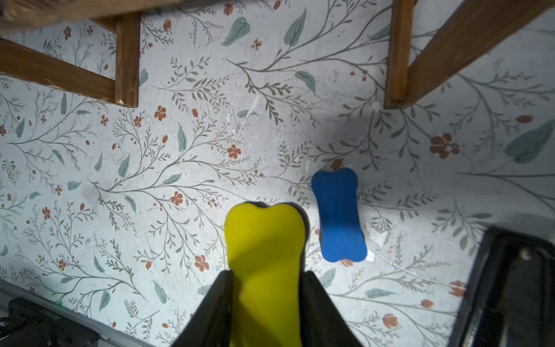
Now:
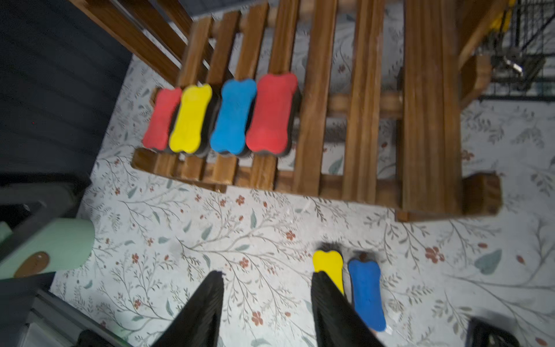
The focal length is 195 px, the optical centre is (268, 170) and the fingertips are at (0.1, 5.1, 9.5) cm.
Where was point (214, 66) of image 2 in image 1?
out of view
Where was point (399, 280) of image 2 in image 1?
[388, 190]
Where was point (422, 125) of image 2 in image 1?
out of view
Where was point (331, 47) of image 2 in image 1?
out of view
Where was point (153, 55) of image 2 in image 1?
out of view
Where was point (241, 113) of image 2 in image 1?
out of view
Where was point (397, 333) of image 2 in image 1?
[381, 258]
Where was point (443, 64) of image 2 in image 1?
out of view
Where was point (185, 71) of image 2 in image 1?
out of view
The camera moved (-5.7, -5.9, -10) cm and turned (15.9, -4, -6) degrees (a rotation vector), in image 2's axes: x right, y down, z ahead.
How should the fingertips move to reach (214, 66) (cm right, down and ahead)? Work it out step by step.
Match in image 1: out of view, so can't triangulate
Depth ≈ 23.7 cm
Right of the camera ≈ -6.5 cm
Down from the camera ≈ -11.8 cm
From the fingertips = (right, down, depth) - fingertips = (-6.5, -11.8, 23.7) - (0.1, 5.1, 9.5) = (-6.6, -16.9, 14.2) cm
Between the fingers? no
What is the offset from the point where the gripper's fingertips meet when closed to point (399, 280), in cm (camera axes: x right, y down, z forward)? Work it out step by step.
Match in image 1: (388, 190)
Lens distortion: small
With the camera's turn undone = (388, 190) rotated by (-15.9, 4, 6) degrees = (413, 266)
Disparity in x = 413 - 399 = 14 px
Pixels from centre = 413 - 268 = 145 px
Depth = (focal length * move right - pixels from centre * move ahead) / disparity = (195 * (-5.7) - 145 * (-10)) / 14 = (-1111.5 - (-1450)) / 14 = 338.5 / 14 = 24.2 cm
Right of the camera ≈ 16.3 cm
Down from the camera ≈ 12.8 cm
From the fingertips = (right, down, depth) - fingertips = (16.3, 12.8, 24.2) - (0.1, 5.1, 9.5) = (16.2, 7.7, 14.7) cm
Between the fingers? no
